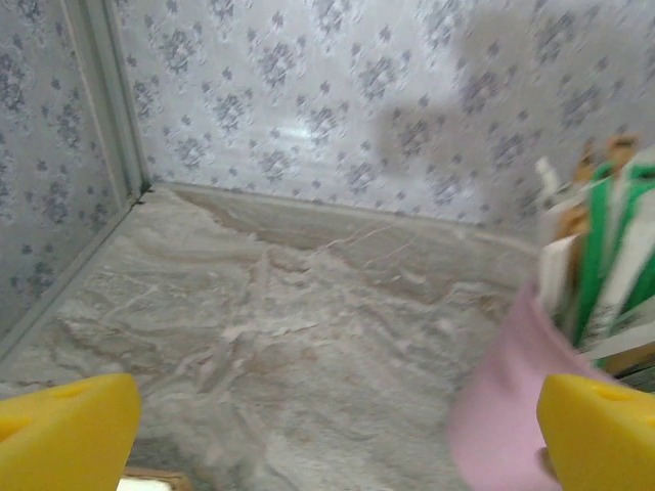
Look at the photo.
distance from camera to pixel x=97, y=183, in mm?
Approximately 499 mm.
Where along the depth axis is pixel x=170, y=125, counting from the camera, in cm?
Depth: 51.6 cm.
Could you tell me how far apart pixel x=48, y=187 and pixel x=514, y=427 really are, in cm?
They're about 47.6 cm apart.
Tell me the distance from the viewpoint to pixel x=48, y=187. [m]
Looks like 0.418 m.
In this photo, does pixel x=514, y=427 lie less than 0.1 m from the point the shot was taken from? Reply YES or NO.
NO
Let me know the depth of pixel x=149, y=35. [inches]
Maybe 17.8 in.
